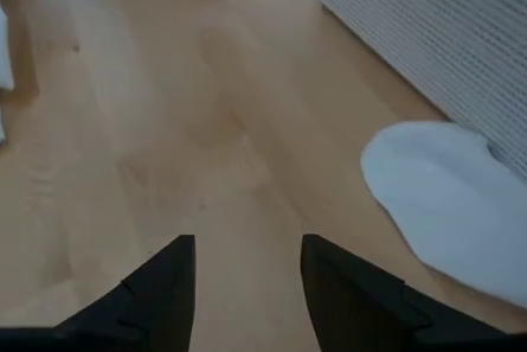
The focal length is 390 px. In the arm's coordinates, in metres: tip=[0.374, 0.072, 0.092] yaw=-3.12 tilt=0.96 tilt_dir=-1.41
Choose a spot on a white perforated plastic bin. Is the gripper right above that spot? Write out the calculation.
White perforated plastic bin: at (477, 30)
Going straight down, the gripper lands at: (271, 327)
Gap right in the picture ≈ 0.115 m
Gap up in the picture ≈ 0.125 m
Picture right, in the arm's axes = (cos(yaw), sin(yaw)) = (cos(-3.12), sin(-3.12)) = (-1.000, -0.022)
Picture up, in the arm's axes = (-sin(yaw), cos(yaw)) = (0.022, -1.000)
Move = gap right · picture right + gap up · picture up = 0.115 · (-1.000, -0.022) + 0.125 · (0.022, -1.000) = (-0.112, -0.128) m
New position = tip + move = (0.374, 0.072) + (-0.112, -0.128) = (0.262, -0.056) m
Distance to move = √((-0.112)² + (-0.128)²) = 0.170 m
Lined up (within 0.02 m)? 0.170 ≥ 0.02, so no
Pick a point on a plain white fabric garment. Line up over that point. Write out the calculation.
Plain white fabric garment: at (488, 234)
Going straight down, the gripper lands at: (271, 327)
Gap right in the picture ≈ 0.106 m
Gap up in the picture ≈ 0.037 m
Picture right, in the arm's axes = (cos(yaw), sin(yaw)) = (cos(-3.12), sin(-3.12)) = (-1.000, -0.022)
Picture up, in the arm's axes = (-sin(yaw), cos(yaw)) = (0.022, -1.000)
Move = gap right · picture right + gap up · picture up = 0.106 · (-1.000, -0.022) + 0.037 · (0.022, -1.000) = (-0.105, -0.039) m
New position = tip + move = (0.374, 0.072) + (-0.105, -0.039) = (0.269, 0.033) m
Distance to move = √((-0.105)² + (-0.039)²) = 0.112 m
Lined up before the move (within 0.02 m)? 0.112 ≥ 0.02, so no
